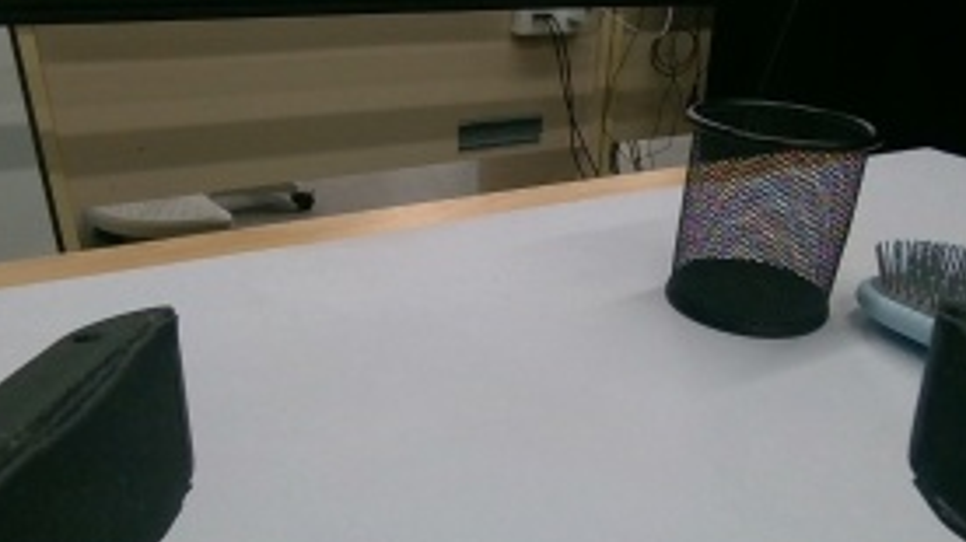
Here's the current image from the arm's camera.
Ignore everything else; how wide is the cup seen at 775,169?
Best guess: 0.077 m.
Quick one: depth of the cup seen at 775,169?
Roughly 0.337 m.
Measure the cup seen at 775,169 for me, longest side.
That's around 0.122 m.
